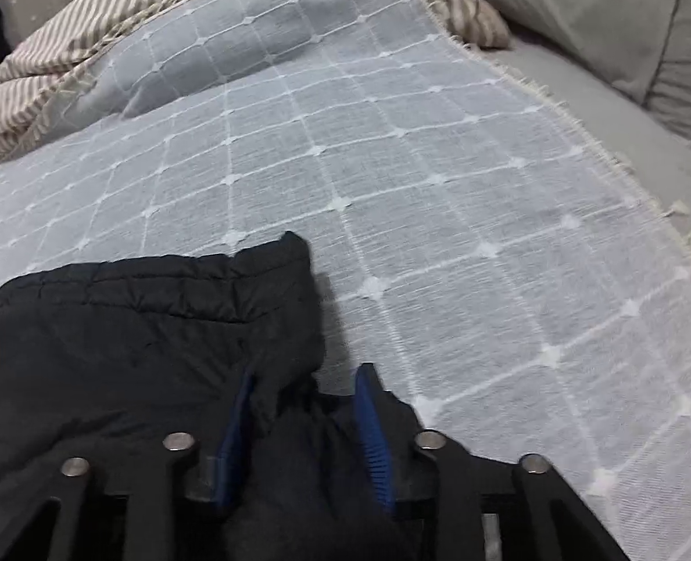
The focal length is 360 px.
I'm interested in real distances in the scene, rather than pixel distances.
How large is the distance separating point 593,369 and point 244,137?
344 mm

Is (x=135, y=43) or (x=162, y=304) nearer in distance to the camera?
(x=162, y=304)

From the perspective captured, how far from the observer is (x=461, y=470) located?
0.227ft

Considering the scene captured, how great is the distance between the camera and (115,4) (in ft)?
1.241

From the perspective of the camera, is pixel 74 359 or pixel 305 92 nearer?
pixel 74 359

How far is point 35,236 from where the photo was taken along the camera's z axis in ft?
0.936

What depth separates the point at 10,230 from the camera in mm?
307

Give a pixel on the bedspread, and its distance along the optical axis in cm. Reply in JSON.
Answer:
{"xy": [419, 193], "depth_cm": 24.1}

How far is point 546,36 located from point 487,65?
25.7 cm

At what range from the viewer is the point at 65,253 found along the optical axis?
0.252 meters

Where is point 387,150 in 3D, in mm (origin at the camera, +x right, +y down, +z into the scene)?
(36, -105, 278)

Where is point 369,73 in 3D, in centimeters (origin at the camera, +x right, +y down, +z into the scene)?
(3.6, -25.1, 38.6)

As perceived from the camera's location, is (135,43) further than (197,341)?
Yes

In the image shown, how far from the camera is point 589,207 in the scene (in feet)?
0.715

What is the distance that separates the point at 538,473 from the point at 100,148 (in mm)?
554

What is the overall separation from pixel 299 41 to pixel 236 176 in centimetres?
29.5

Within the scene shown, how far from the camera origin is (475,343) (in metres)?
0.171

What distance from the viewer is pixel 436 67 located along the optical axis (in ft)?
1.238
